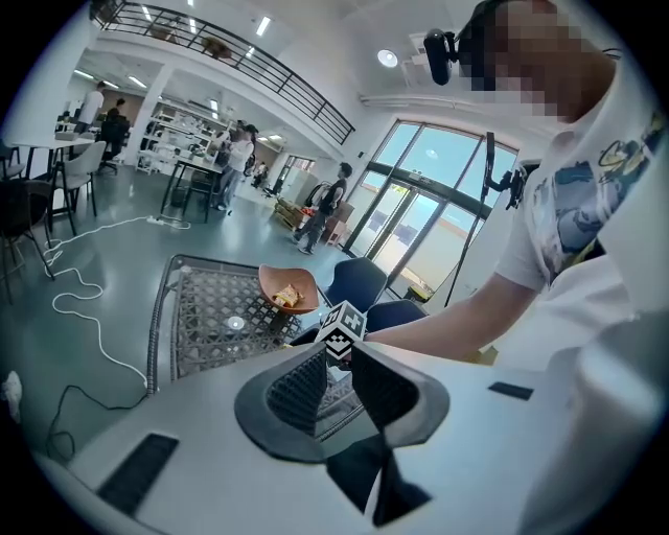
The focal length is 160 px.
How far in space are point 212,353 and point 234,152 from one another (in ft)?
9.45

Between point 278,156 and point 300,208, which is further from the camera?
point 278,156

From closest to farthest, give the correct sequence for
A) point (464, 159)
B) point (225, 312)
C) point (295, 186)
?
point (225, 312)
point (464, 159)
point (295, 186)

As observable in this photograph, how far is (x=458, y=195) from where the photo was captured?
269.7cm

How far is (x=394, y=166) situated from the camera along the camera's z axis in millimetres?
3539

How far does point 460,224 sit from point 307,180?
401.0 cm

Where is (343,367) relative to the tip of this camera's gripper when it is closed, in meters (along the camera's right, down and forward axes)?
(0.007, 0.170, 0.208)

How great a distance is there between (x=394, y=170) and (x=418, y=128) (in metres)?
1.50

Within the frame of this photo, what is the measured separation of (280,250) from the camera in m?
2.57

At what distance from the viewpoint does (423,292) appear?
3.00m

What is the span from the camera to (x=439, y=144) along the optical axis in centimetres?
289.6

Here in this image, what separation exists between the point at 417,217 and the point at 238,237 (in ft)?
11.72

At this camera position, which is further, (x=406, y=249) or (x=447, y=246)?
(x=406, y=249)

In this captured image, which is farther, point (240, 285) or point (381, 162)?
point (381, 162)

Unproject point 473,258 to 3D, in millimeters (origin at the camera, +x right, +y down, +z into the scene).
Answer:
(2422, -149, 2320)

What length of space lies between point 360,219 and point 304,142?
2.74m

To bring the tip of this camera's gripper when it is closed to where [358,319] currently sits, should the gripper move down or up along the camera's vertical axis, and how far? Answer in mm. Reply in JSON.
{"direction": "down", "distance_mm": 49}

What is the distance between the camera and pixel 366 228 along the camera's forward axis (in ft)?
13.30

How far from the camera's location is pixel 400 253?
137.58 inches

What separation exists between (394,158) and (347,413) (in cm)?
481.8

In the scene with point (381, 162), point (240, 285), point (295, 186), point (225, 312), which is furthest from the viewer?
point (295, 186)

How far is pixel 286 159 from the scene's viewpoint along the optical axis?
14.799 ft

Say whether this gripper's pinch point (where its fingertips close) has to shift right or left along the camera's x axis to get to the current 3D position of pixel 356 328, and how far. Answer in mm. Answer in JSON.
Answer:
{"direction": "right", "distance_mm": 30}

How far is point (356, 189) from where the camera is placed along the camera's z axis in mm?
4253

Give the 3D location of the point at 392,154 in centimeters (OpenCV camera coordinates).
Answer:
(149.1, -302.5, 360.2)

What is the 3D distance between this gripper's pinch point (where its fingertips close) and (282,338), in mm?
412

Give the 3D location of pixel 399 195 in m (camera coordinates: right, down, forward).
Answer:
(1.548, -1.748, 3.563)
